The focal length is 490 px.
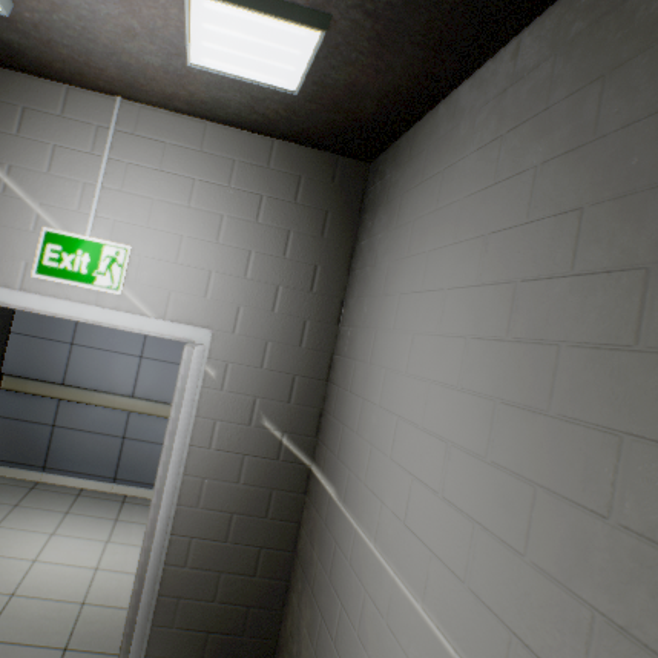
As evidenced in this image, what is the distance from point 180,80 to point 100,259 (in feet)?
3.38

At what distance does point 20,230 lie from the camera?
2454 mm

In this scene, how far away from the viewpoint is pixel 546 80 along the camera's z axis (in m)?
1.47

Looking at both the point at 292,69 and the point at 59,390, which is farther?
the point at 59,390

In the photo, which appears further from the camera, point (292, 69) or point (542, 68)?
point (292, 69)

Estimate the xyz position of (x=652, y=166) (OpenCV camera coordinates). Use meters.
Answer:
(0.65, -0.34, 1.08)

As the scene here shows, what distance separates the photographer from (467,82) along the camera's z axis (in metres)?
1.95

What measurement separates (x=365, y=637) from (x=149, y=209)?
88.8 inches

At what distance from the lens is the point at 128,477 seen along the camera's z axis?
5.70 m

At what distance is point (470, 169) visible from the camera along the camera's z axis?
180cm

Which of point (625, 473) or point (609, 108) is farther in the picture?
point (609, 108)

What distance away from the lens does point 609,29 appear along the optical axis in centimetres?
126

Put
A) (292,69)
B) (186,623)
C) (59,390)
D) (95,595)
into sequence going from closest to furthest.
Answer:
(292,69) → (186,623) → (95,595) → (59,390)

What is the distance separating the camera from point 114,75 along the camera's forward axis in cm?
232

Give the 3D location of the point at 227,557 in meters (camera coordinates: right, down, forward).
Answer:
(-0.59, 1.29, 2.82)

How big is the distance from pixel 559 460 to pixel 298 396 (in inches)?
73.4

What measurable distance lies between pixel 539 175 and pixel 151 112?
2.15 meters

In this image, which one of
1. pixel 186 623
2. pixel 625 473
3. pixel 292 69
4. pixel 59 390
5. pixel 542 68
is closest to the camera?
pixel 625 473

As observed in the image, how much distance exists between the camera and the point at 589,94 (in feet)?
4.24

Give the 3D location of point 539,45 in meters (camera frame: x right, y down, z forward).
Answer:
(0.63, -0.87, 1.54)

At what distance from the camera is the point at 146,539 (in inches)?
91.3

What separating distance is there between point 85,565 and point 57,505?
1.23 meters

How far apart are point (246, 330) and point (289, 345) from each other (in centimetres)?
27
